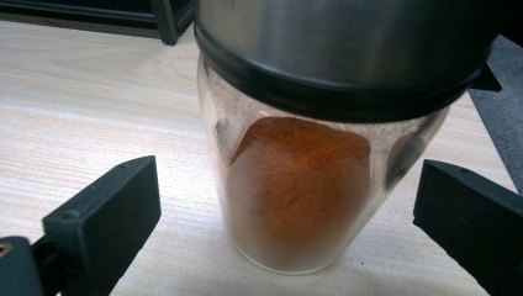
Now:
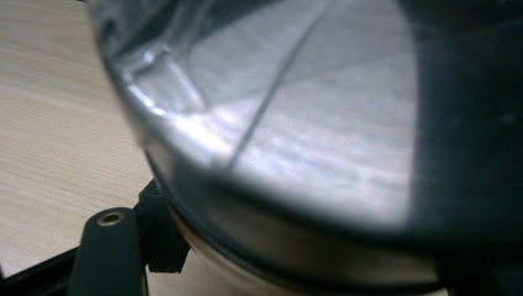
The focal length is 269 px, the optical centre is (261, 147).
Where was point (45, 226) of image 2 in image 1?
hidden
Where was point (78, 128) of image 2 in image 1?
[85, 135]
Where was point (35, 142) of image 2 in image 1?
[43, 150]
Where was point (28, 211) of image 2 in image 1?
[43, 211]
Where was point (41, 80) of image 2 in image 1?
[44, 97]
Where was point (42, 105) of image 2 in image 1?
[47, 118]
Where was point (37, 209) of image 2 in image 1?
[51, 208]
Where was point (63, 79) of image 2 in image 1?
[66, 95]
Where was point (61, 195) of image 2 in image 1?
[74, 194]
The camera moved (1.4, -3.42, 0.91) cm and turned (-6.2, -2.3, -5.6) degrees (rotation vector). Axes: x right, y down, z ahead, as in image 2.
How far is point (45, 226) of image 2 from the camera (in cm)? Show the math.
Match in image 1: hidden, so can't triangulate
Depth by eye ≈ 17.5 cm
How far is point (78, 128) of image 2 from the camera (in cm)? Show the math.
Match in image 1: (85, 135)
Lens distortion: small
With the camera's turn undone = (85, 135) rotated by (6.2, 2.3, 5.6) degrees = (101, 90)
Shift in y = 90 - 128 = -38 px
Pixels from centre = 90 - 147 = -57 px
Depth = (focal length * move down - pixels from centre * move ahead) / shift = (269 * (-3.42) - (-57) * 0.91) / (-38) = (-919.98 - (-51.87)) / (-38) = -868.11 / (-38) = 22.8 cm
